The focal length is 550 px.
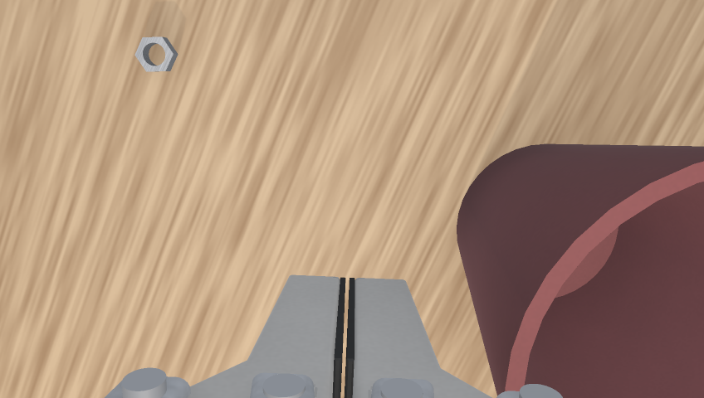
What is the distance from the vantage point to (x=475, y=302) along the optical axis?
0.128 meters

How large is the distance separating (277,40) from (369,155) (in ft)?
0.145

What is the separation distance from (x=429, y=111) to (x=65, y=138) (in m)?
0.112

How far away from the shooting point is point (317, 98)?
16.6 centimetres

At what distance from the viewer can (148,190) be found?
0.172 m

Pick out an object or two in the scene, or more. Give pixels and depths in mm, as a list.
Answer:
- cup (618, 288): 167 mm
- nut (145, 57): 159 mm

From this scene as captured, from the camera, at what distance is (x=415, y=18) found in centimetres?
16.2

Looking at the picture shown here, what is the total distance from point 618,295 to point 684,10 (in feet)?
0.288

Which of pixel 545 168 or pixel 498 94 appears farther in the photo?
pixel 498 94

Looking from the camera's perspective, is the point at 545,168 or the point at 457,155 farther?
the point at 457,155

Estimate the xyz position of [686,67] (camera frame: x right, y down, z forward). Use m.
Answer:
(0.102, -0.040, 0.167)

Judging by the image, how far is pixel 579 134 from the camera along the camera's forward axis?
17.1 cm

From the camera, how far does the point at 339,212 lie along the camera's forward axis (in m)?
0.175

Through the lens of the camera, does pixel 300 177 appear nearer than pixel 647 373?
No

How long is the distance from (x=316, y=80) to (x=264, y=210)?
0.044 meters

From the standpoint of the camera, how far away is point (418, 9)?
6.34 inches

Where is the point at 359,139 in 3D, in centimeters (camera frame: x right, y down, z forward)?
(0.2, -1.8, 17.0)

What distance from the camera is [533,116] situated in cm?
16.9
